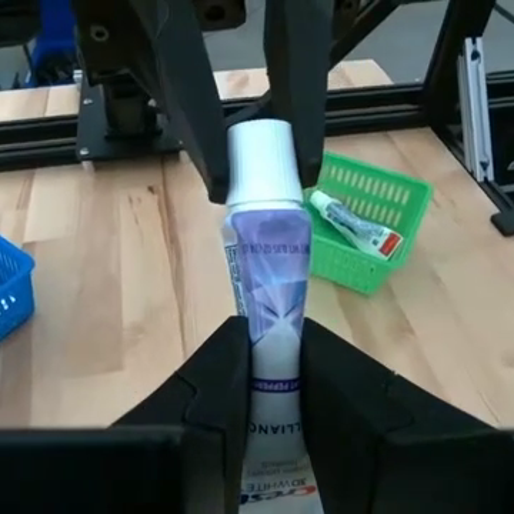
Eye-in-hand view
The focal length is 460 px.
Question: Camera-wise, the green basket at (383,194) or the white cap at (261,149), which is closer?
A: the green basket
B: the white cap
Answer: B

Question: For the log: distance between the green basket at (383,194) and the small white-capped toothpaste tube at (370,236)?
A: 0.6 centimeters
B: 4.8 centimeters
C: 2.4 centimeters
D: 1.2 centimeters
Answer: B

Question: How wide should I open the fingers to get around the white cap at (261,149)? Answer in cm.
Answer: 1.4 centimeters.

